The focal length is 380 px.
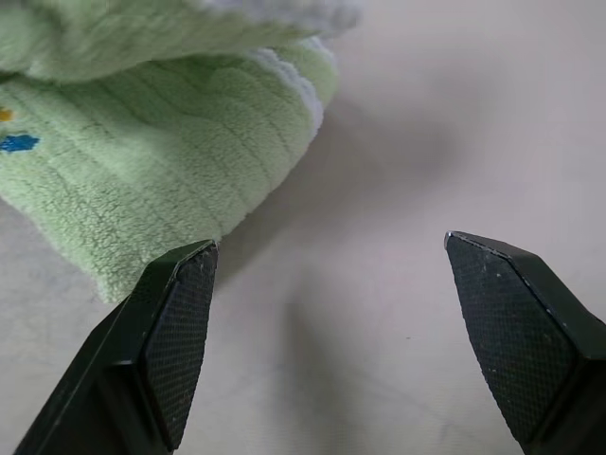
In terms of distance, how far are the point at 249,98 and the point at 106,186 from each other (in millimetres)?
51

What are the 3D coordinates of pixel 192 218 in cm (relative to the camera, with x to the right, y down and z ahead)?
(-2.9, -0.2, 10.4)

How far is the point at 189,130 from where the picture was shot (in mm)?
112

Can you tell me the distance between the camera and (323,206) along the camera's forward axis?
0.454 ft

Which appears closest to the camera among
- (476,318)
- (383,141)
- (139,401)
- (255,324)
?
(139,401)

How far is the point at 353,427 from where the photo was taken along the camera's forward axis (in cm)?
10.4

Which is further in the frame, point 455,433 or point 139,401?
point 455,433

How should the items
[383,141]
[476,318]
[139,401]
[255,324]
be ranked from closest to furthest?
1. [139,401]
2. [476,318]
3. [255,324]
4. [383,141]

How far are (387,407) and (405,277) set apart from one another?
42 mm

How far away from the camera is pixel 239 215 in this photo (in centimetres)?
11.6

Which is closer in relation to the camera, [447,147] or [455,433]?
[455,433]

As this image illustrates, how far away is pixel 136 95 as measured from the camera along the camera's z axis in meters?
0.124

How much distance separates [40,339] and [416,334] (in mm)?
115

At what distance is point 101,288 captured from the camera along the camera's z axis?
0.096m

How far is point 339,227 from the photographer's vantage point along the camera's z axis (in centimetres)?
13.5

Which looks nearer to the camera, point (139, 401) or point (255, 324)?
point (139, 401)

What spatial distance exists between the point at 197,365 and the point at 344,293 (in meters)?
0.056

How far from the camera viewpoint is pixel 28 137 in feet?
0.368

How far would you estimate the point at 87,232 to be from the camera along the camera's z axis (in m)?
0.095

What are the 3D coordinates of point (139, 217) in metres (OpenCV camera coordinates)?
(-0.042, -0.003, 0.098)

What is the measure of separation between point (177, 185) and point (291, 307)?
0.167 feet

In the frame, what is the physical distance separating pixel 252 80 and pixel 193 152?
1.30 inches

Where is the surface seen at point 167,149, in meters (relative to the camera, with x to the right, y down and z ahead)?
(-0.038, -0.023, 0.108)
